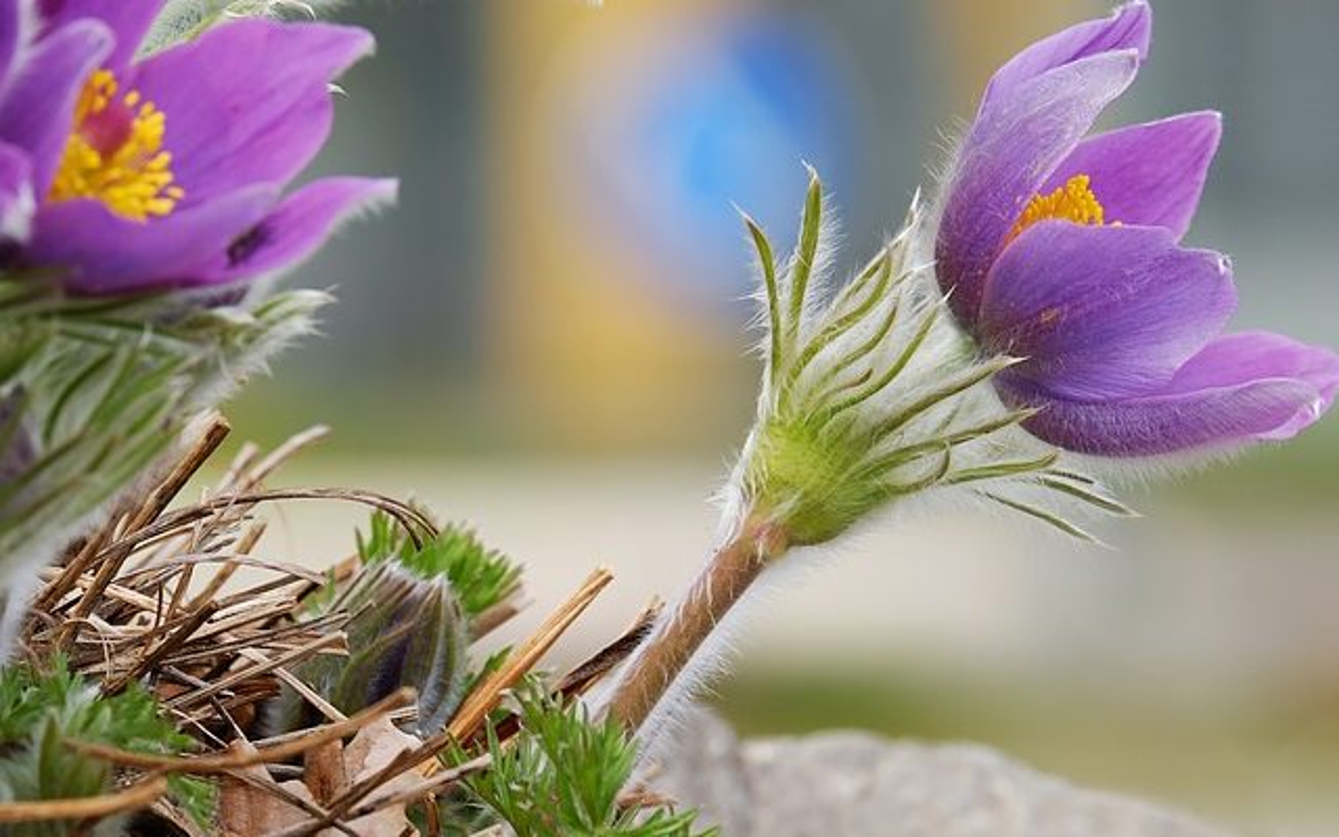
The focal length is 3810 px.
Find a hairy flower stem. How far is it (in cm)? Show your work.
Location: (693, 622)
Opposite edges: (616, 718), (773, 524)
Size in the image = √((773 − 616)² + (718 − 524)²) = 250 px
True size ≈ 2.5 cm
Distance from the camera = focal length × true size / size in the image = 3810 × 2.5 / 250 = 38.1 cm
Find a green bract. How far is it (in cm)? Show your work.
Location: (879, 396)
Opposite edges: (745, 220), (1080, 534)
Size in the image = √((1080 − 745)² + (534 − 220)²) = 459 px
True size ≈ 4.6 cm
Distance from the camera = focal length × true size / size in the image = 3810 × 4.6 / 459 = 38.2 cm
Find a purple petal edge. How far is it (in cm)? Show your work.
Location: (1015, 166)
Opposite edges: (938, 279), (1105, 53)
Size in the image = √((1105 − 938)² + (279 − 53)²) = 281 px
True size ≈ 2.7 cm
Distance from the camera = focal length × true size / size in the image = 3810 × 2.7 / 281 = 36.6 cm
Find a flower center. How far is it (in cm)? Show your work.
Location: (118, 153)
Opposite edges: (91, 76), (141, 220)
Size in the image = √((141 − 91)² + (220 − 76)²) = 152 px
True size ≈ 1.3 cm
Distance from the camera = focal length × true size / size in the image = 3810 × 1.3 / 152 = 32.6 cm
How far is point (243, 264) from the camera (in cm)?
31.1
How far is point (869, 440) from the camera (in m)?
0.38
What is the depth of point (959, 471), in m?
0.37
